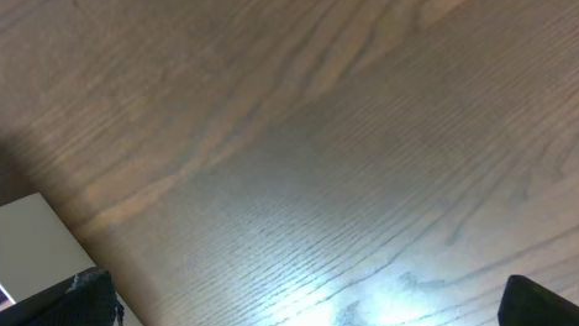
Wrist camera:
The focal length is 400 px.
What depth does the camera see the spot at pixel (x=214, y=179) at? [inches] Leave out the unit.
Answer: 14.3
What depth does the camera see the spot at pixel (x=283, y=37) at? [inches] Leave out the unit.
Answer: 13.2
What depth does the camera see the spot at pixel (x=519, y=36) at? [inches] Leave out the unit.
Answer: 12.8
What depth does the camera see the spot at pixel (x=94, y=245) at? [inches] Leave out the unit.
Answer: 15.0
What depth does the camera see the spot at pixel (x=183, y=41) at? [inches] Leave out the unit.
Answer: 13.4
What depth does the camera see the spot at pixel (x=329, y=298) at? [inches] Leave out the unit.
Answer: 14.9
